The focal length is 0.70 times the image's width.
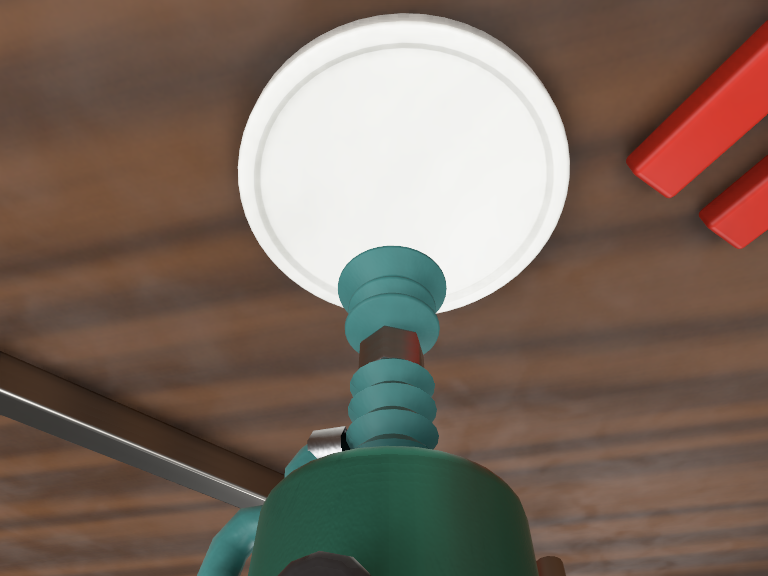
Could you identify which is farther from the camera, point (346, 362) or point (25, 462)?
point (25, 462)

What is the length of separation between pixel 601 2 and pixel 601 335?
0.420 ft

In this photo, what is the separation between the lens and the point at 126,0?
0.145 m

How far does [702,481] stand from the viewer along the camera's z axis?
294mm

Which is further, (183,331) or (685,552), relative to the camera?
(685,552)

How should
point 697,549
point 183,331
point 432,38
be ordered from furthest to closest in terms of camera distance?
1. point 697,549
2. point 183,331
3. point 432,38

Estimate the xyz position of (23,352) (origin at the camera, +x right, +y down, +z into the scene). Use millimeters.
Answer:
(-155, 28, 234)

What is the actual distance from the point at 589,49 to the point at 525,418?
0.553 feet

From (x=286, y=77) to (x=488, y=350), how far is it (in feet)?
0.449

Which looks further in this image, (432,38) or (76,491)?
(76,491)

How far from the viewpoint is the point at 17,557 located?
0.362m

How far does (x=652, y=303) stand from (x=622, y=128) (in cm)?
7.8

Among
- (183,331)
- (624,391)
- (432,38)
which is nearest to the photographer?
(432,38)

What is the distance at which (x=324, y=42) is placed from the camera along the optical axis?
0.143 meters

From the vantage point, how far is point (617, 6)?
0.475 feet

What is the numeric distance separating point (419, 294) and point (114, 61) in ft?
0.377

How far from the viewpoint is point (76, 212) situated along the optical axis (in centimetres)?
18.8

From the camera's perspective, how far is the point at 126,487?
304 mm

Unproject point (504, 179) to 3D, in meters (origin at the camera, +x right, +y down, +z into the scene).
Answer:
(0.038, -0.034, 0.170)

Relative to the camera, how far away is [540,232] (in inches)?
7.11

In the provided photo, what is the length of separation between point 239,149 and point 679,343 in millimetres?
190

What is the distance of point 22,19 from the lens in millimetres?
148

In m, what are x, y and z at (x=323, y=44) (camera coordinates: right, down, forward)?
(-0.016, -0.064, 0.144)
